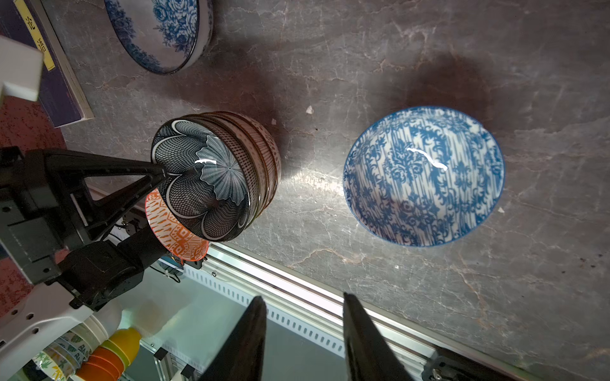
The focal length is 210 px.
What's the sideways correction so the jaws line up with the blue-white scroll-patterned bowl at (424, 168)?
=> Looks like 4.8 in to the right.
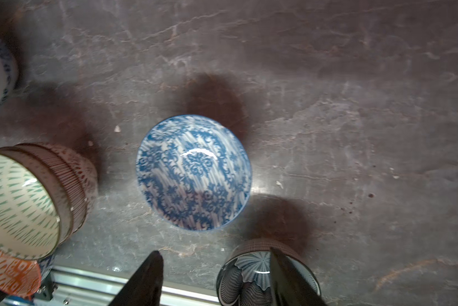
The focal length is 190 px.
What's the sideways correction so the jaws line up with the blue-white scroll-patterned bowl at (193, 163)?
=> Looks like 1.0 in to the left.
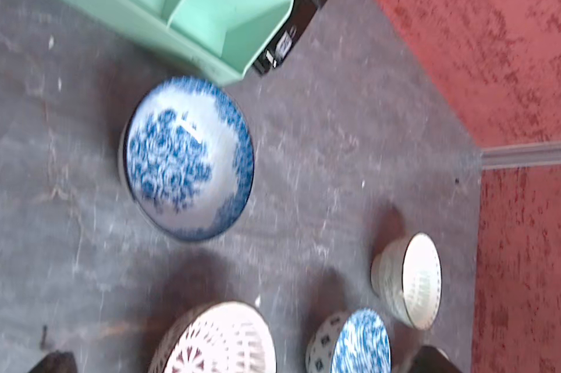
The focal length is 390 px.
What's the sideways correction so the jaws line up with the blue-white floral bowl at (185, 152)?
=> Looks like 1.9 in to the left.
